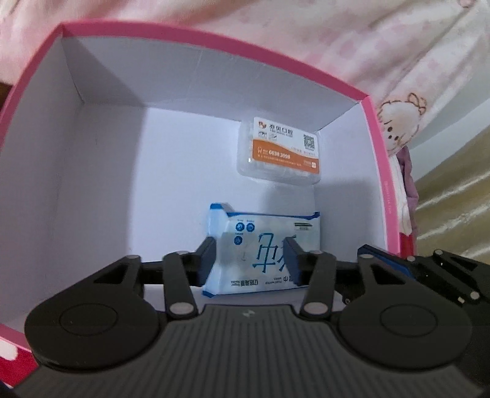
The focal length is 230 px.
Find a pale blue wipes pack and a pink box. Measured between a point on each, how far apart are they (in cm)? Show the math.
Pale blue wipes pack: pixel (254, 245), depth ≈ 19.9 cm
Pink box: pixel (214, 52), depth ≈ 14.3 cm
Offset across the image ≈ 15.1 cm
Depth offset = 19.9 - 14.3 = 5.6 cm
Straight-line distance = sqrt(offset across the image^2 + depth offset^2) = sqrt(15.1^2 + 5.6^2) = 16.1 cm
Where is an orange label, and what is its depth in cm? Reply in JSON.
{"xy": [279, 156], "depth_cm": 21.6}
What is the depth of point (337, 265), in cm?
9.1
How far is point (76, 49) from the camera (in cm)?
10.9
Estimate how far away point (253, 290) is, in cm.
19.7
